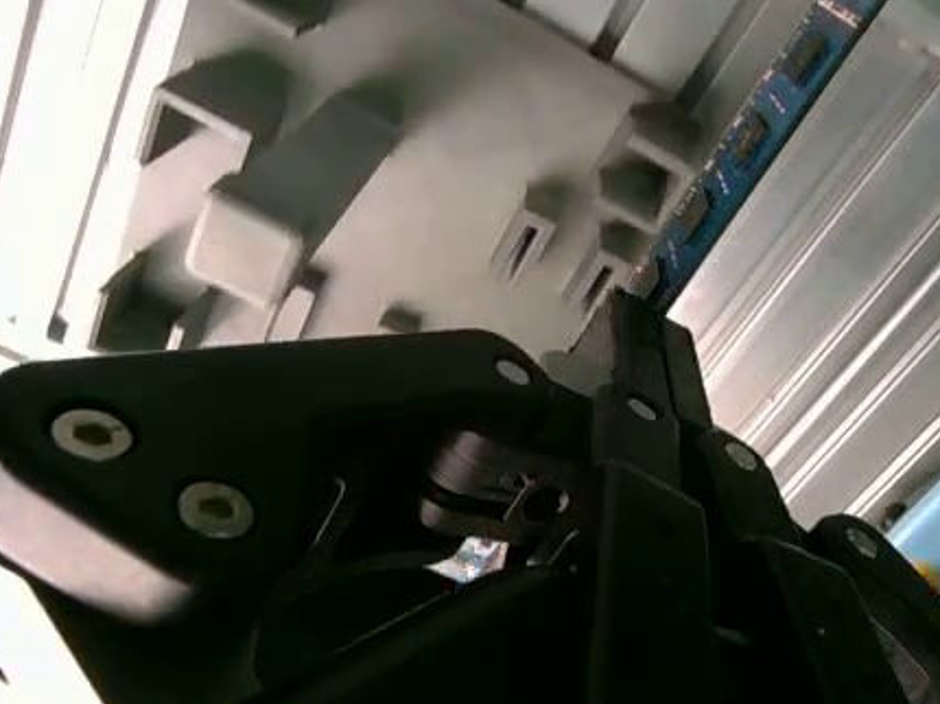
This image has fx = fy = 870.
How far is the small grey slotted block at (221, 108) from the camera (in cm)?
31.8
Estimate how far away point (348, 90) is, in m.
0.345
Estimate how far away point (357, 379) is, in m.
0.099
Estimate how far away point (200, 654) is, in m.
0.074
